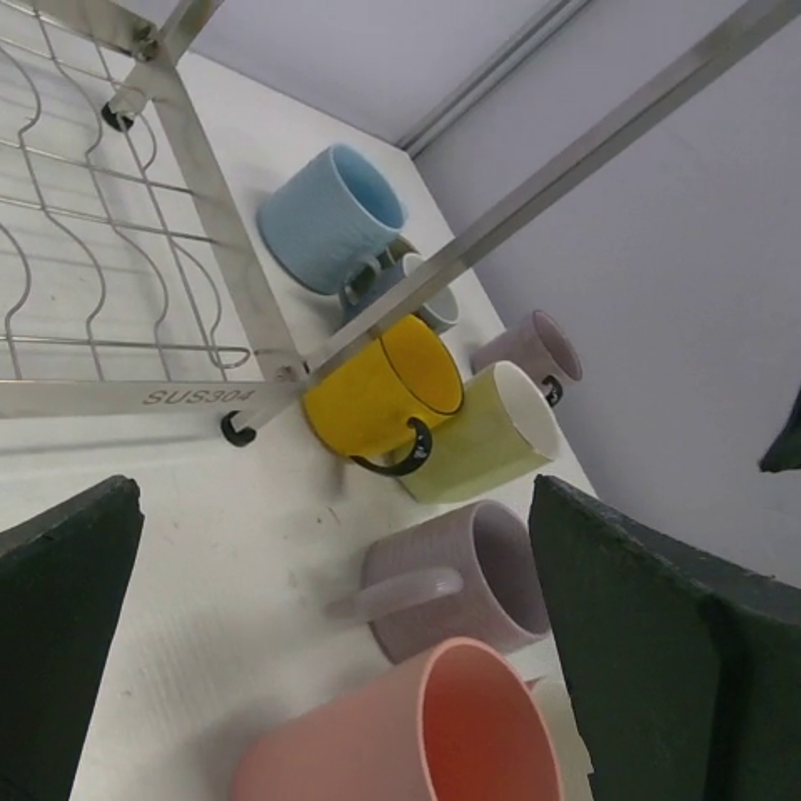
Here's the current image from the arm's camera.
> Find: distance between gripper tips and the pink mug at 448,726. Give it in cm. Number only.
19.6
> What's the fingertip-to-target distance if the target is the pale green cup at 504,434 (cm)? Number only.
32.1
> What is the projected distance from the fingertips to the grey-blue cup at 337,212 along the approach direction (cm)? Number only.
36.5
